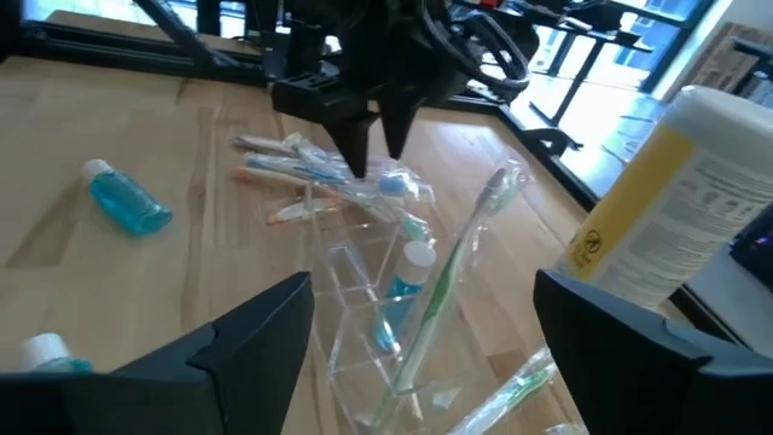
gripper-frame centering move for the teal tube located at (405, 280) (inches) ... left: 0.1; down: 3.0
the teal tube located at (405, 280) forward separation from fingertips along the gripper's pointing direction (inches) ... 5.2
